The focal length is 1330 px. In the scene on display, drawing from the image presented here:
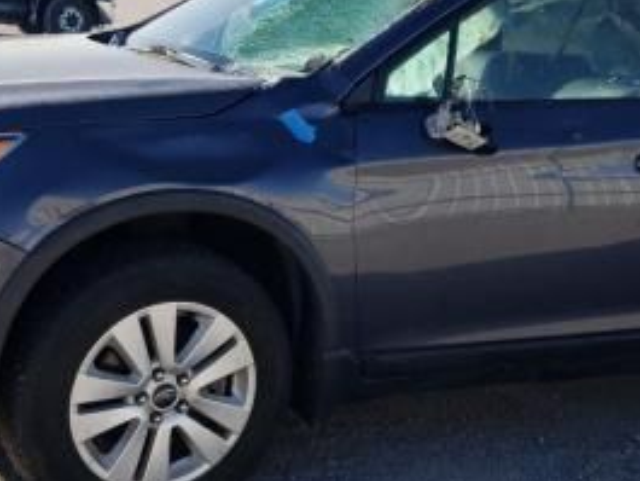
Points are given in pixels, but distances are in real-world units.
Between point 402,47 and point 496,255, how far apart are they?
0.68 meters

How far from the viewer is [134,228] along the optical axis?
12.0ft

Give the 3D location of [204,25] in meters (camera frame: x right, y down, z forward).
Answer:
(-0.40, -0.75, 4.71)

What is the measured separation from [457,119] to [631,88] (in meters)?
0.75

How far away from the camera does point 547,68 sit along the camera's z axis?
417cm

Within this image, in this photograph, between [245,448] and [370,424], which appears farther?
[370,424]

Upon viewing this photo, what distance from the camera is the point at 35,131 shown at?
3.46 meters

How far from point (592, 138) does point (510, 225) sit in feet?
1.33

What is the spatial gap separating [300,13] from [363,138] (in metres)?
0.77

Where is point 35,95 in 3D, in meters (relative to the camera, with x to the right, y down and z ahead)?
(-0.76, -0.39, 3.61)

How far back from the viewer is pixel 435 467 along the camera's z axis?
433 centimetres

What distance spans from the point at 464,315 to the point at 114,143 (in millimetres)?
1199

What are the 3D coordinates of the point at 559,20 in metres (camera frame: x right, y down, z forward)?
(0.76, -0.70, 4.22)

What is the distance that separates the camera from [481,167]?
3940 mm

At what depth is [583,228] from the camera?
4.13 metres

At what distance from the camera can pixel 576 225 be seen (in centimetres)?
412

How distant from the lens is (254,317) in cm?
371

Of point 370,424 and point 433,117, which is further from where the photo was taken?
point 370,424

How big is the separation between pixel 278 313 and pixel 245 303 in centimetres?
16

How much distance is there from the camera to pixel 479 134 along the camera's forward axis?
391cm

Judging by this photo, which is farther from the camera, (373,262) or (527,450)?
(527,450)
